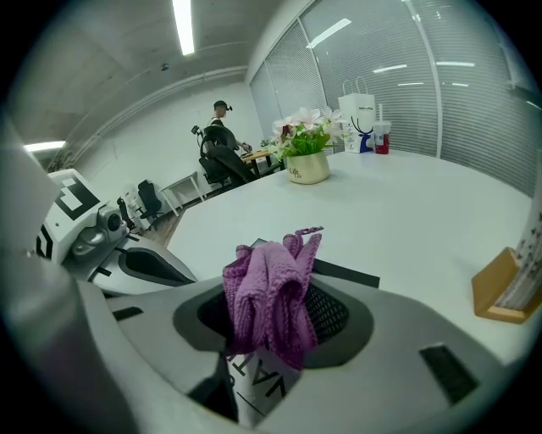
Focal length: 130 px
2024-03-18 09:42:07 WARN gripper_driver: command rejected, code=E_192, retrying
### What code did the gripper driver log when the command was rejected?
The gripper driver logged the code E_192.

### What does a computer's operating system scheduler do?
It decides which process or thread gets to run on the processor and when.

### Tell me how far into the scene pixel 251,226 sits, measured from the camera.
roughly 23.9 centimetres

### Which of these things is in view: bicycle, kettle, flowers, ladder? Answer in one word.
Flowers

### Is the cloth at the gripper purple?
Yes, it is purple.

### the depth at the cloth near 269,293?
roughly 6.3 centimetres

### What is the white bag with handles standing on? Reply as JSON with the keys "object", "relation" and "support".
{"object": "white bag", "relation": "on", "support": "white table"}

